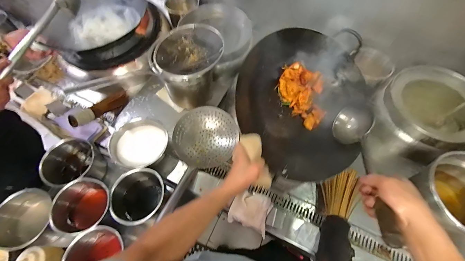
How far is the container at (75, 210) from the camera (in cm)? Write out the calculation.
Edges: (52, 206), (108, 206)
True size across the line of sight: about 17.7 cm
Size in the image = 108 - 52 = 56 px
Focal length: about 220 px
Depth = focal length * true size / size in the image = 220 * 17.7 / 56 = 69.5 cm
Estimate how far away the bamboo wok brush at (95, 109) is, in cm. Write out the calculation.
Edges: (70, 124), (128, 95)
True size across the line of sight: about 26.1 cm
Size in the image = sqrt((128 - 70)^2 + (124 - 95)^2) = 65 px
Depth = focal length * true size / size in the image = 220 * 26.1 / 65 = 88.3 cm
